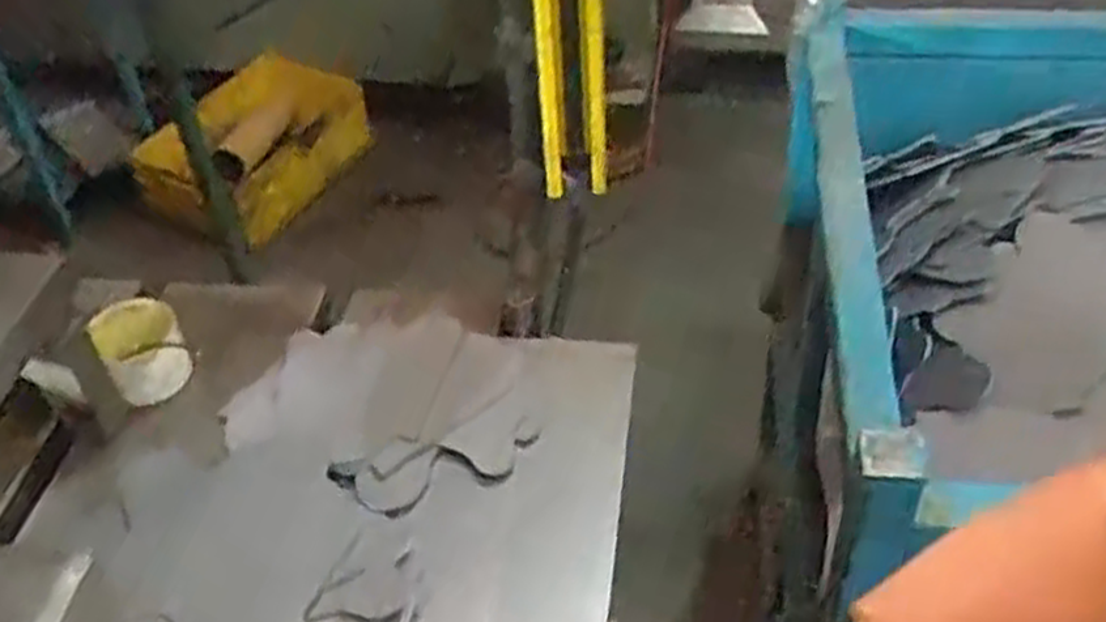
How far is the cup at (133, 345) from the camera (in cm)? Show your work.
Edges: (118, 300), (161, 402)
True size: about 8.3 cm
Size in pixels = sqrt((161 - 118)^2 + (402 - 300)^2) = 111 px
Focal length: about 1030 px
Distance = focal length * true size / size in pixels = 1030 * 8.3 / 111 = 77.0 cm
